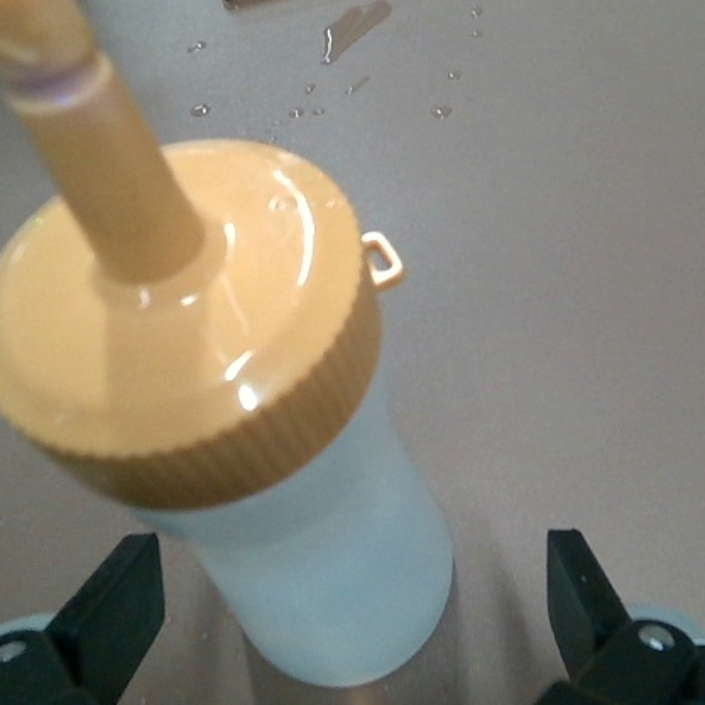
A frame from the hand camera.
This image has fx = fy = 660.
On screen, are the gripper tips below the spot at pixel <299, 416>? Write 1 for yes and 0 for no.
1
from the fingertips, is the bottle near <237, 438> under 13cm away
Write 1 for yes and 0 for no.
1
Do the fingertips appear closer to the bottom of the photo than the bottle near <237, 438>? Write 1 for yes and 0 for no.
1
